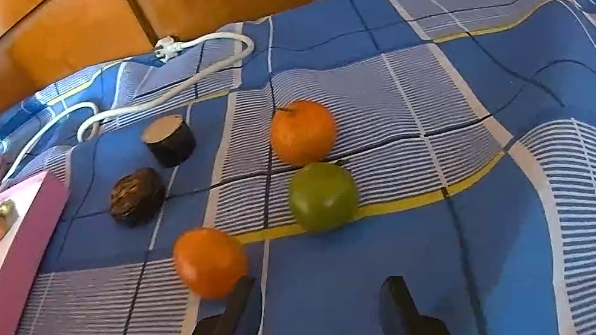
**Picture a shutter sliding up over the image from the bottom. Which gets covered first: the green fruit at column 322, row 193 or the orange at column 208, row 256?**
The orange

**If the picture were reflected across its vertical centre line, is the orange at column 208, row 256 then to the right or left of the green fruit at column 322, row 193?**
Right

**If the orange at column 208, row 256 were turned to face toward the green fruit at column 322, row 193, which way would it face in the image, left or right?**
Right

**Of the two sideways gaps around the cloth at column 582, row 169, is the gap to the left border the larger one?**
Yes

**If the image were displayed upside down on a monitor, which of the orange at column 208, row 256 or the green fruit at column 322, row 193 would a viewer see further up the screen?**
The orange

